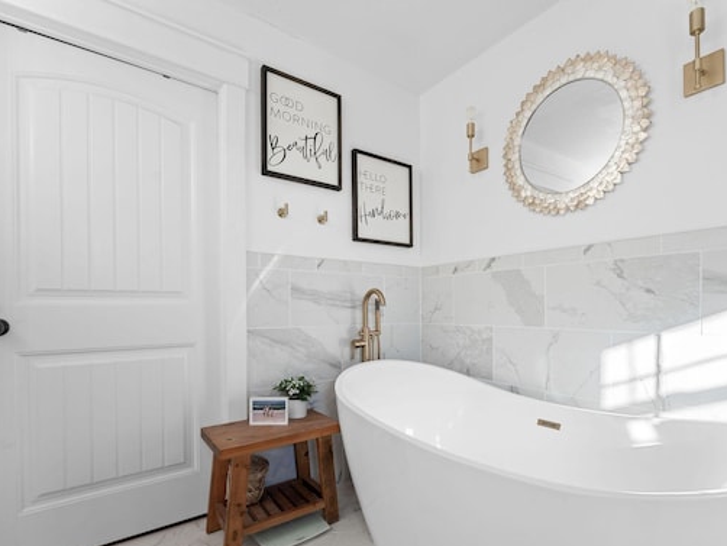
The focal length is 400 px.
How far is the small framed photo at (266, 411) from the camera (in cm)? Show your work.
Edges: (248, 411), (288, 411)
Physical size ≈ 16.0 cm
Apparent size = 288 - 248 = 40 px
Distance from the camera = focal length · physical size / apparent size = 400 · 16.0 / 40 = 160.0 cm
